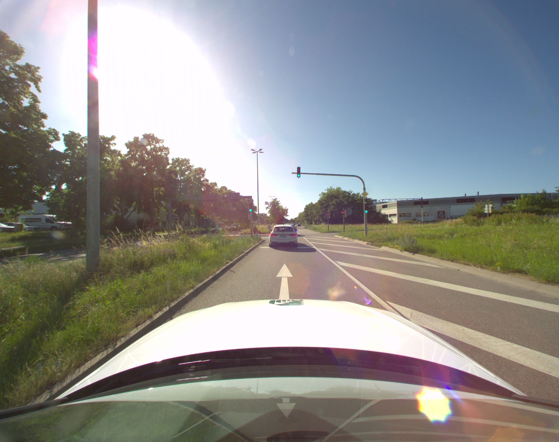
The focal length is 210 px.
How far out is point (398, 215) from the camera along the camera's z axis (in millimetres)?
70354

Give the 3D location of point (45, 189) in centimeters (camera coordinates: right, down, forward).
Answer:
(-2156, -270, 1892)

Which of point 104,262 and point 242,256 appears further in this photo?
point 242,256

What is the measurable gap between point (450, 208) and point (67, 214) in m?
86.6

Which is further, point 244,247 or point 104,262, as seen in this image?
point 244,247

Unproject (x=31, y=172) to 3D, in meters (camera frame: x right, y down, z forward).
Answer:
(-21.12, -3.87, 17.53)

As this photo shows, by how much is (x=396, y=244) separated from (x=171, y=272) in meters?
11.0

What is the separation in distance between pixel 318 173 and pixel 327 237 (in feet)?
24.8

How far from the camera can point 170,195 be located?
3531 cm

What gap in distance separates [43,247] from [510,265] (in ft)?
87.4

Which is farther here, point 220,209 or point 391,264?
point 220,209

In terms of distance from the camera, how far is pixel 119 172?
2579cm

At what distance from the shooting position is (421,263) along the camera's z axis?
25.4ft

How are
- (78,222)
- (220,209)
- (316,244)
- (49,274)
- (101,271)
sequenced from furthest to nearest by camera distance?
1. (220,209)
2. (78,222)
3. (316,244)
4. (101,271)
5. (49,274)

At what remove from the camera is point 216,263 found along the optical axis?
23.1 ft

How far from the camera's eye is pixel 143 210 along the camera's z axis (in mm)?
34313

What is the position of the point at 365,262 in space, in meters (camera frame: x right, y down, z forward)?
(3.16, 1.61, 8.02)

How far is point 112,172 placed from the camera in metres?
23.8

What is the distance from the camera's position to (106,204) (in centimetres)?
2467

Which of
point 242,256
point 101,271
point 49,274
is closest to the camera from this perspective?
point 49,274

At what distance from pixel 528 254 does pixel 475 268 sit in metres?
1.78

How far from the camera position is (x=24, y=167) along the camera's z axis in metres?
16.8

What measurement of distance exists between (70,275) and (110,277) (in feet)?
3.08
